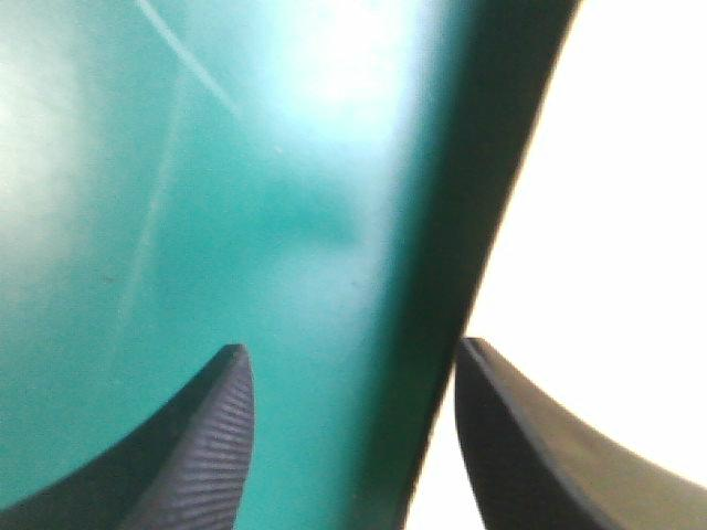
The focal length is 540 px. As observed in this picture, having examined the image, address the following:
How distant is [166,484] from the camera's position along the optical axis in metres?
0.069

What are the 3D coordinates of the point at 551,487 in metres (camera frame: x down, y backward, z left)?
(0.031, -0.068, -0.025)

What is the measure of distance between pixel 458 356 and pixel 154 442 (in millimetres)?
60

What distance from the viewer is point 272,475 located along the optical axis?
0.185 metres

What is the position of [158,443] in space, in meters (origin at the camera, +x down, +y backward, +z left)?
(0.030, -0.079, 0.027)

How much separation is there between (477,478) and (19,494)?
0.471 feet

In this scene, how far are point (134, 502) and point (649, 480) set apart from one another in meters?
0.061

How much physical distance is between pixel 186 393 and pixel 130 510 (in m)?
0.032

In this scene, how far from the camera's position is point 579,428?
81 mm

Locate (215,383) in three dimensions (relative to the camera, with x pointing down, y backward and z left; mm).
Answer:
(26, -96, 23)

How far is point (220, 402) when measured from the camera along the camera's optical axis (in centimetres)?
9.3

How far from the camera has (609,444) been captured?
0.077 meters

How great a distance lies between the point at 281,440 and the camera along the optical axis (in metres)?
0.181

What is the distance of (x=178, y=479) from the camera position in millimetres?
73

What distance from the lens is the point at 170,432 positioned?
0.082 m

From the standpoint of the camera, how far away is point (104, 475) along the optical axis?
7.1cm
